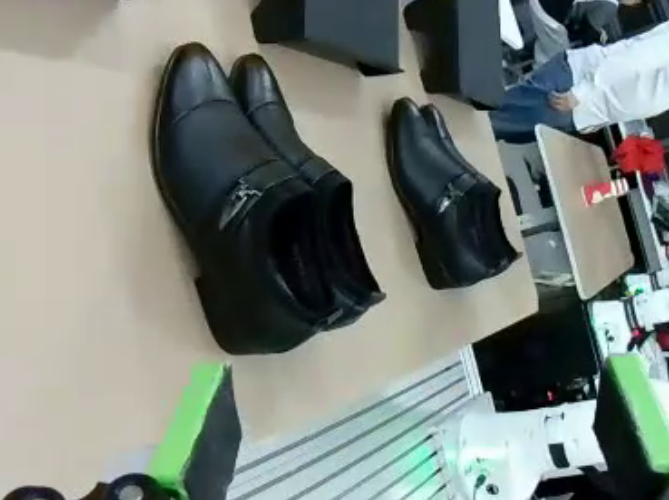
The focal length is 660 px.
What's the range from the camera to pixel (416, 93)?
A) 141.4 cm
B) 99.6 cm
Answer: B
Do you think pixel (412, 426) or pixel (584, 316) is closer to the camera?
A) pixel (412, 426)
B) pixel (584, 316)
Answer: A
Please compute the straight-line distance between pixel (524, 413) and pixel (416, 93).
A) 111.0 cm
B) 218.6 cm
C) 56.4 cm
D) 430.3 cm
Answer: C
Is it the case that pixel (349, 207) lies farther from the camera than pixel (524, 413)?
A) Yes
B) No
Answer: B
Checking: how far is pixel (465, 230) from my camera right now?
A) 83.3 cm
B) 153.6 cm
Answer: A
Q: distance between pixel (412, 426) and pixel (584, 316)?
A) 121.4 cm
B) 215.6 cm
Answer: A
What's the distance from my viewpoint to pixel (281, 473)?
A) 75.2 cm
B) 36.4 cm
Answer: A
